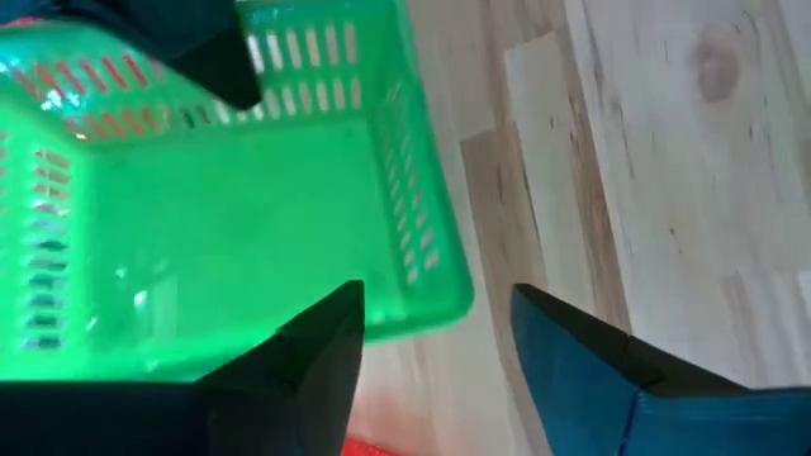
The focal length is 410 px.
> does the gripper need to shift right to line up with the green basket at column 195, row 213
No.
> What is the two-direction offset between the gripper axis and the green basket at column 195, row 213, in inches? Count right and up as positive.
[-6.1, -1.1]
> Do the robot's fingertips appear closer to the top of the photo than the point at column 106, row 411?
Yes.
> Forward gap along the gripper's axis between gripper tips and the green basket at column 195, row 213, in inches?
6.6
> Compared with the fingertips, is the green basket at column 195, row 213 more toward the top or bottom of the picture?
Top.
